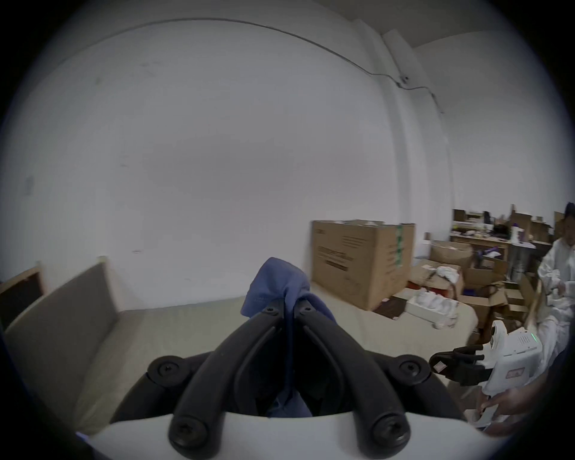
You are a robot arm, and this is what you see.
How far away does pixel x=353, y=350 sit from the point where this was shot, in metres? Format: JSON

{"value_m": 0.056}

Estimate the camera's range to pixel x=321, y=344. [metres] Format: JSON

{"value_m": 0.063}

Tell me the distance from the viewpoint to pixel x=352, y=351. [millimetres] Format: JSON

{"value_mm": 56}

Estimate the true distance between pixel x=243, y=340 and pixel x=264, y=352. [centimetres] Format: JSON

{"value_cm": 1.3}

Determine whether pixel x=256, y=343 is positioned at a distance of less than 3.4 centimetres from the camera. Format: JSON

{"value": false}

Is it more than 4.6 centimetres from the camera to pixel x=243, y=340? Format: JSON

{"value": true}

